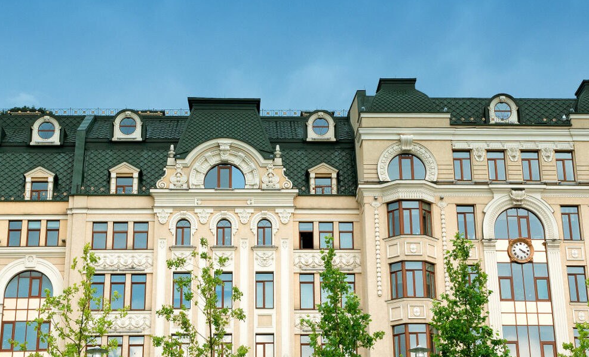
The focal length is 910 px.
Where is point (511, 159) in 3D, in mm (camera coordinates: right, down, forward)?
(12286, -1098, 51471)

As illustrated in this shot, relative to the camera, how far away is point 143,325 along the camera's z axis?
159 ft

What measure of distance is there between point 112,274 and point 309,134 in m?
14.1

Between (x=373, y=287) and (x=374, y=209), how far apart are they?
14.4 ft

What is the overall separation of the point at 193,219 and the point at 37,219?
884cm

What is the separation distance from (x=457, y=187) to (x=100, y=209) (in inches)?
784

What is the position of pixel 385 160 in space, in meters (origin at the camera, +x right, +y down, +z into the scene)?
(5.06, -1.02, 50.88)

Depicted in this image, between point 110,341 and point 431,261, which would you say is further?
point 431,261

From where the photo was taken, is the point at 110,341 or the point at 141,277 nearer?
the point at 110,341

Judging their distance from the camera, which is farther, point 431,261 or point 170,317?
point 431,261

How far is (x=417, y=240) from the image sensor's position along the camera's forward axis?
48.5m

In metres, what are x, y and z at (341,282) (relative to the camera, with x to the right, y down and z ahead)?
(2.05, 4.48, 39.27)

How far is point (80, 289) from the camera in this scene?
48.6 metres

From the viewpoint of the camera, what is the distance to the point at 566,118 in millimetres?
52507

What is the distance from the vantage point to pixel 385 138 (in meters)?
51.2

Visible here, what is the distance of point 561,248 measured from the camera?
49.8 m

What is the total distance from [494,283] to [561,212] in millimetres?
5842

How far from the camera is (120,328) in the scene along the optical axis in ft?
159

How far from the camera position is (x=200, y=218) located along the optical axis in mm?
50308

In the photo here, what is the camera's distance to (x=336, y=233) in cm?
5106

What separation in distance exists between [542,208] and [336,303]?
17068 millimetres
